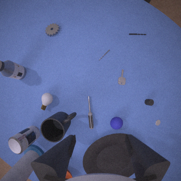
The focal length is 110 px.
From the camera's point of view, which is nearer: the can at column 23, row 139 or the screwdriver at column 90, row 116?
The closer one is the can.
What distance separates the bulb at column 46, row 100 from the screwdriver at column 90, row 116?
Close to 5.8 inches.
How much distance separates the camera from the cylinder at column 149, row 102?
The depth is 13.3 inches.
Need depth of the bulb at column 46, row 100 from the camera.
12.8 inches or so.
